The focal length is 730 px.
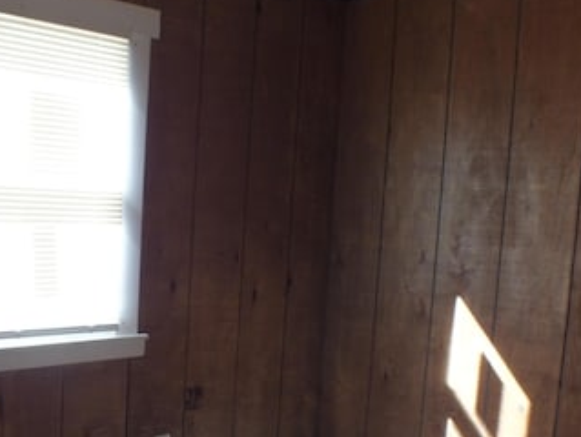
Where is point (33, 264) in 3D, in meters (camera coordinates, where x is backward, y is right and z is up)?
(-2.54, -0.93, -0.17)

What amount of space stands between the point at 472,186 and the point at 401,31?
0.82 meters

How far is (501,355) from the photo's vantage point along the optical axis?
3.12 m

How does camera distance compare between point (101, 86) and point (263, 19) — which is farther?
point (263, 19)

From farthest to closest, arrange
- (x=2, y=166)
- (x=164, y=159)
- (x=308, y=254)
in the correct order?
1. (x=308, y=254)
2. (x=164, y=159)
3. (x=2, y=166)

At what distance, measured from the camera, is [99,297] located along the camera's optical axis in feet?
9.07

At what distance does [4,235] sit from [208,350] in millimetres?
1118

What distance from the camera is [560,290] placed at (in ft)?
9.81

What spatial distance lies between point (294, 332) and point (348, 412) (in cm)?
48

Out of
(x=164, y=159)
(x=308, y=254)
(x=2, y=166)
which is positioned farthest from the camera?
(x=308, y=254)

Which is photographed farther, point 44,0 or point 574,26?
point 574,26

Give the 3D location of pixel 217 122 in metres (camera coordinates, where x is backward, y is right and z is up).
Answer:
(-3.19, -0.32, 0.41)

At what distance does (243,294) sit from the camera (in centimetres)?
334

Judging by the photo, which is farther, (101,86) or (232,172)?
(232,172)

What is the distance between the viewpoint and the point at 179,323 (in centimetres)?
307

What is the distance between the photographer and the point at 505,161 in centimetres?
319

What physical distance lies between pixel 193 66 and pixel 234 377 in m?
1.40

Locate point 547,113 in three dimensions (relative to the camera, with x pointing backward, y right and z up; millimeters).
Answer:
(-3078, 985, 400)

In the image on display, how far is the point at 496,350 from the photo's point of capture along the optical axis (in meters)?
3.14

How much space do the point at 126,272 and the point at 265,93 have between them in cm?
109

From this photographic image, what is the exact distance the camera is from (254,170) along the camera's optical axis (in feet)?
11.0

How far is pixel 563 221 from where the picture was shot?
300cm

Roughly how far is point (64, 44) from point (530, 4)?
6.05ft
